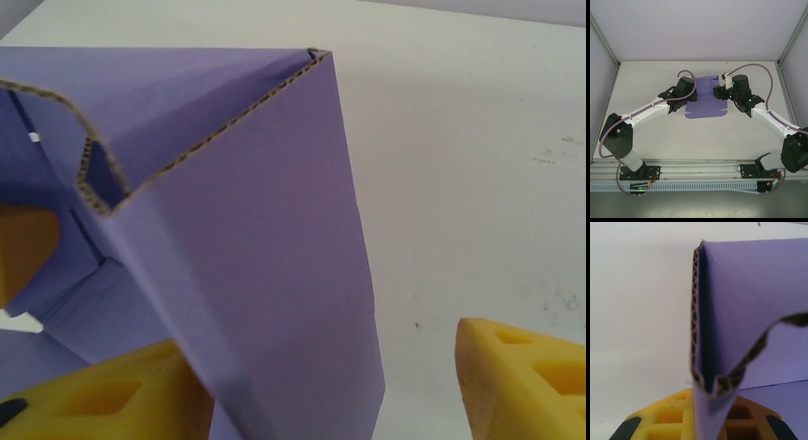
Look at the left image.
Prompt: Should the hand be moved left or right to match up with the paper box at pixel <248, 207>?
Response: Left

